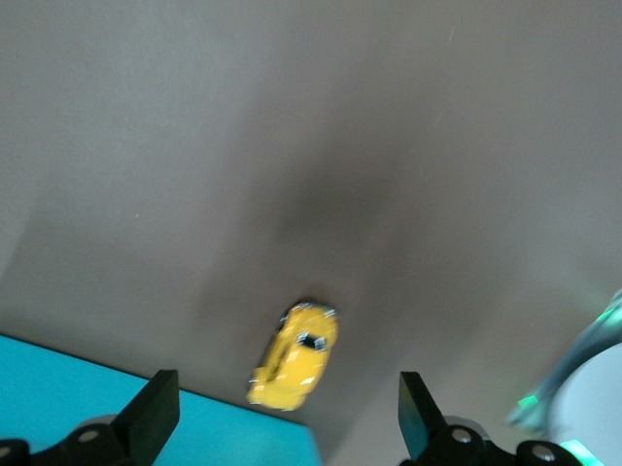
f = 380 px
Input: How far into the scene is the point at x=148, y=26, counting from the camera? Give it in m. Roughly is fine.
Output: 0.24
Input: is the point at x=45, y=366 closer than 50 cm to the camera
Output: yes
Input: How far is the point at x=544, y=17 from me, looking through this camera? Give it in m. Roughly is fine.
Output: 0.28
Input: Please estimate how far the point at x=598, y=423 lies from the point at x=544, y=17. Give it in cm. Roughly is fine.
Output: 38
